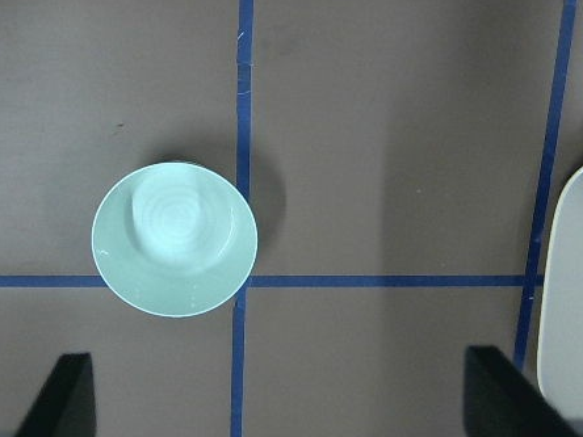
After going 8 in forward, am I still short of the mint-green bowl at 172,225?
Yes
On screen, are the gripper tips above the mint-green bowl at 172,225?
No
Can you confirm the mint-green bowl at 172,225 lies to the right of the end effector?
No
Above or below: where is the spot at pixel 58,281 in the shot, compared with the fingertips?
Above
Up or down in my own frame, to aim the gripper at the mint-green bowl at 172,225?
Down
